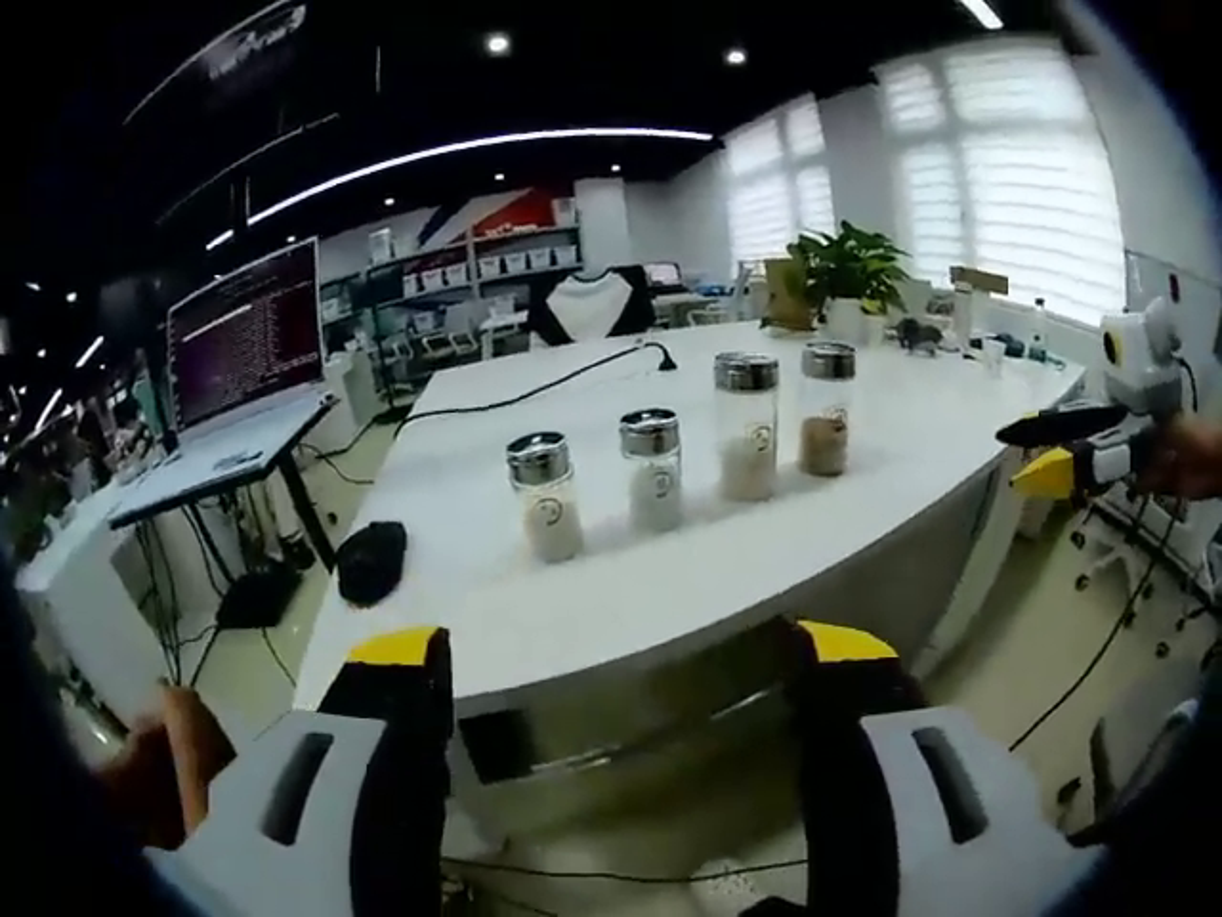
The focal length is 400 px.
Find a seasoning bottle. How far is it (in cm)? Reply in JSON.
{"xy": [541, 469], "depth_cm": 26.7}
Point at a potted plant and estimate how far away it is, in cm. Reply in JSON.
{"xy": [850, 266], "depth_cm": 91.4}
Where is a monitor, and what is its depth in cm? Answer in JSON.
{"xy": [663, 272], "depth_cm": 349.4}
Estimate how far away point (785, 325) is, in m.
1.189
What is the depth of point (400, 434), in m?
0.635
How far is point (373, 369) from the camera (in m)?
3.764
